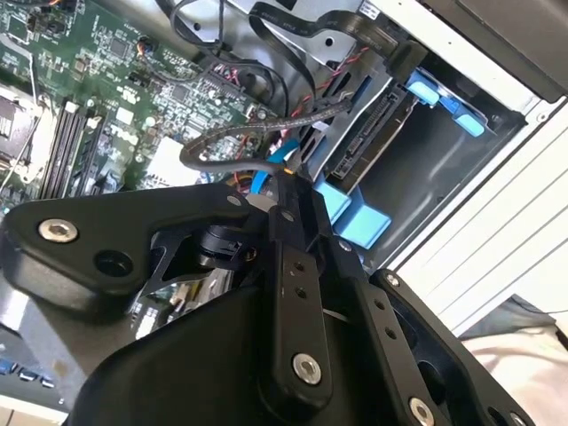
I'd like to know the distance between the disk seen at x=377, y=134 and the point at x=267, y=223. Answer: 10.5 cm.
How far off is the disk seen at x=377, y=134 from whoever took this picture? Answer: 19.2 cm.
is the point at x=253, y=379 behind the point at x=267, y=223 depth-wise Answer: Nope.
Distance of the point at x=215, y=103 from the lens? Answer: 30.4 cm.
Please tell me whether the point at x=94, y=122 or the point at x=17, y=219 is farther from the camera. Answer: The point at x=94, y=122.
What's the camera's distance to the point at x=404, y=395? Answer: 6.8 cm.
